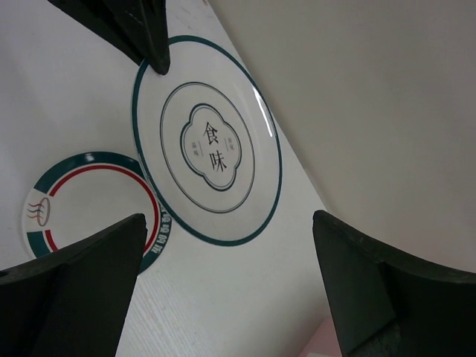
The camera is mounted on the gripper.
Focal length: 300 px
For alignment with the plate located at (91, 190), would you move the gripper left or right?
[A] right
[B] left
B
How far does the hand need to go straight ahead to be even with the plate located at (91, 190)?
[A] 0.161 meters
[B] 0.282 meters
A
